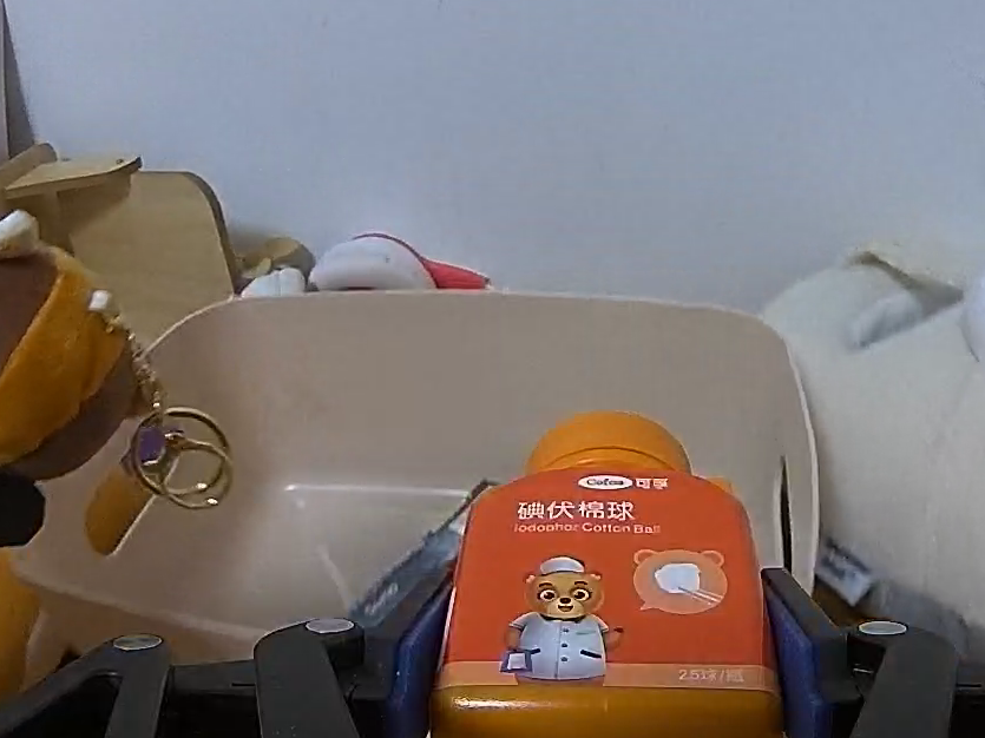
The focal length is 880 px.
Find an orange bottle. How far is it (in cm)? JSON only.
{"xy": [609, 659], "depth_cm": 10.6}
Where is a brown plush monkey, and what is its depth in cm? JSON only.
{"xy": [12, 361], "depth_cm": 17.2}
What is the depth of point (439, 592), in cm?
12.2
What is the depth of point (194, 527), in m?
0.40
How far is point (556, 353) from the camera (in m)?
0.41
